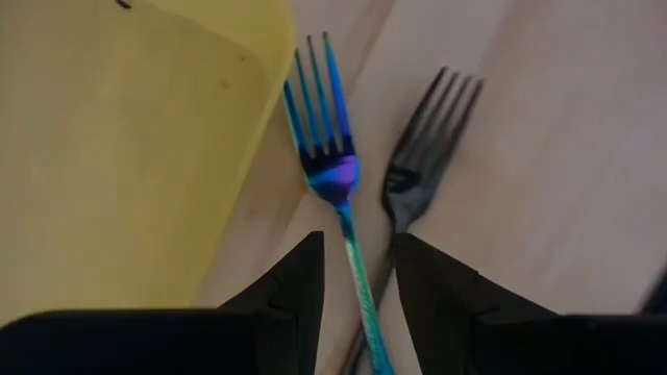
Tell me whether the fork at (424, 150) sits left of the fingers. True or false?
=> False
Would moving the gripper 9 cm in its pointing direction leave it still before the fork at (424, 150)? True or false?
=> False
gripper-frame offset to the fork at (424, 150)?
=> 3.0 cm to the right, then 2.0 cm up, then 5.5 cm forward
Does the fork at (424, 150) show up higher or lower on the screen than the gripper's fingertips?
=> Higher
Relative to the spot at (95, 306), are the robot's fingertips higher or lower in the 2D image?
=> Higher
